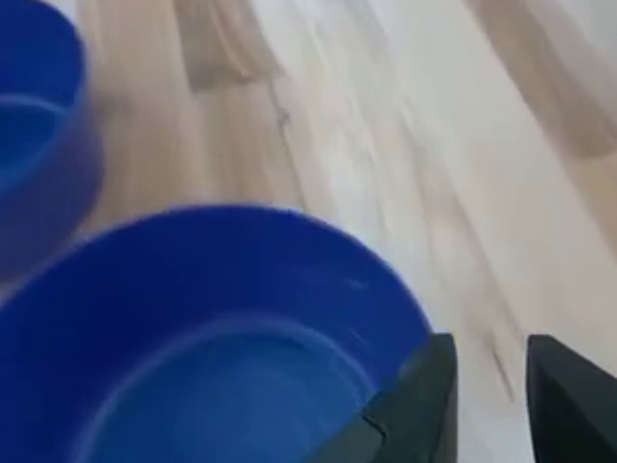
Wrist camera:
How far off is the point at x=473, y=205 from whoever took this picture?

The point at x=473, y=205 sits about 22.6 cm away.

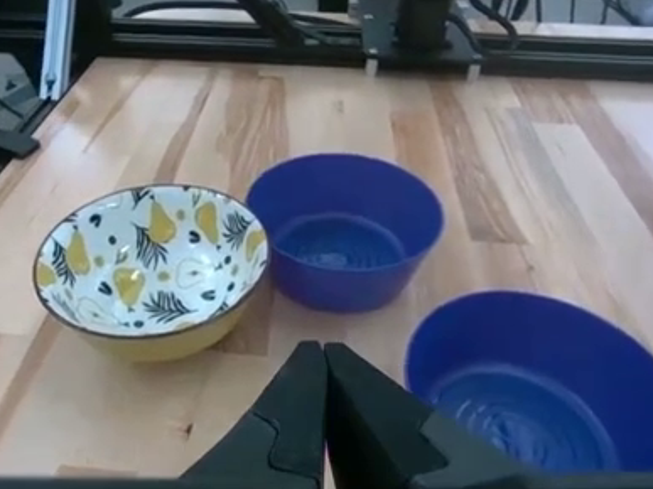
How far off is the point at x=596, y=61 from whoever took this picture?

The point at x=596, y=61 sits about 62.5 cm away.

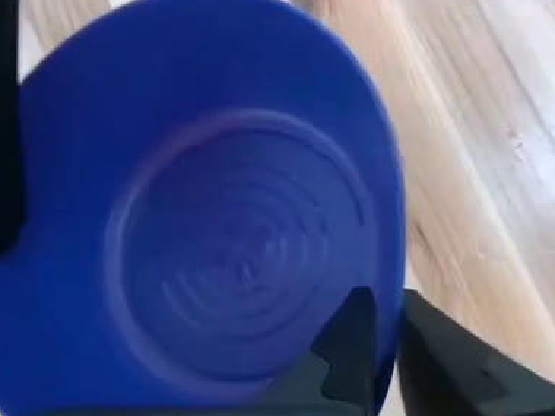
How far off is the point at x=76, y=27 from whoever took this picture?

The point at x=76, y=27 sits about 27.9 cm away.

